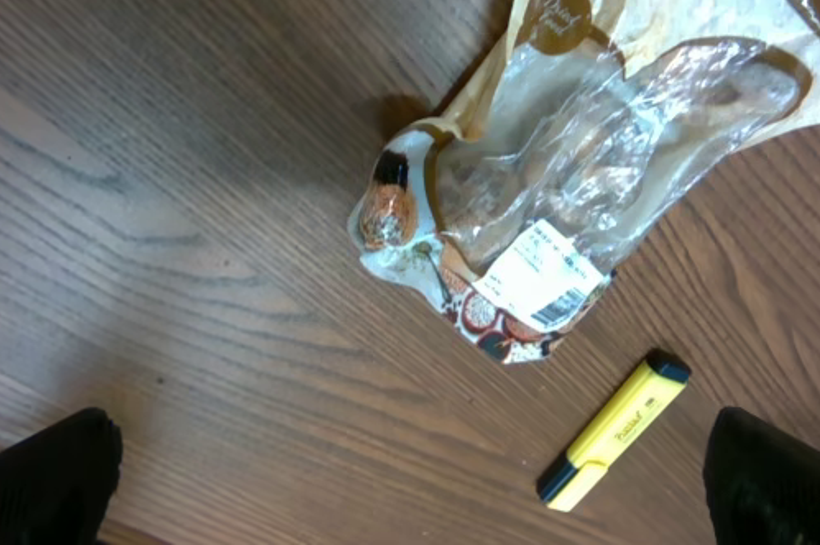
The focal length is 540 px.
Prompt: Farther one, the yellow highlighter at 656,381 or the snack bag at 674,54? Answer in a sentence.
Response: Of the two, the yellow highlighter at 656,381 and the snack bag at 674,54, the farther is the yellow highlighter.

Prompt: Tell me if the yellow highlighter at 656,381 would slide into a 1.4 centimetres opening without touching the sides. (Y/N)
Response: N

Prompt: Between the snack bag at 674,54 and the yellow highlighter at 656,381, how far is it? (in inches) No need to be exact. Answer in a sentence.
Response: From the yellow highlighter at 656,381 to the snack bag at 674,54 it is 7 inches.

